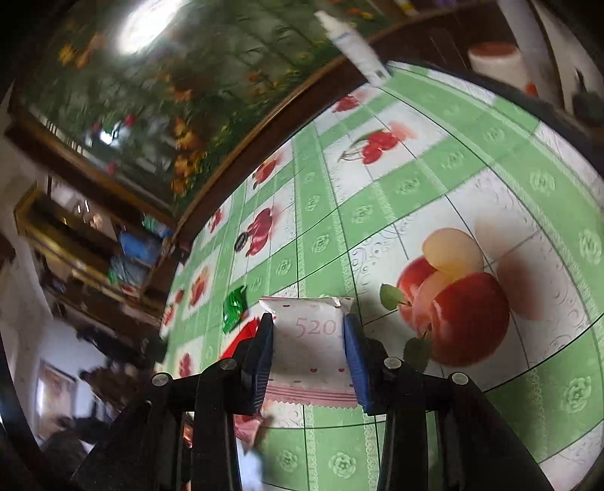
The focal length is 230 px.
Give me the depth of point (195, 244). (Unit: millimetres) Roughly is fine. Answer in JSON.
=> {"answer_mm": 609}
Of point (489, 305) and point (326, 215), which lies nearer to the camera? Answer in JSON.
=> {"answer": "point (489, 305)"}
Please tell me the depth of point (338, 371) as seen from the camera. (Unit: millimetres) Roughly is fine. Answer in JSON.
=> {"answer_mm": 106}
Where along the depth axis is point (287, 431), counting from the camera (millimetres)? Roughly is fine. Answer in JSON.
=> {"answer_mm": 147}
